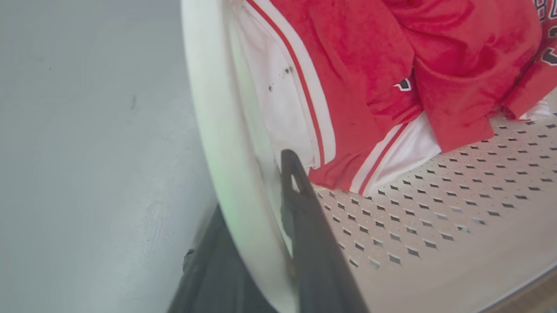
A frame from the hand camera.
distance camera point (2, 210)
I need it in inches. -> 14.0
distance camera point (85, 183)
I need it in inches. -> 14.4
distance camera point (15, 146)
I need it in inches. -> 13.7
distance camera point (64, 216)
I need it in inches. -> 14.4
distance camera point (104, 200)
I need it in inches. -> 14.5
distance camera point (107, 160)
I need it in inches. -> 14.5
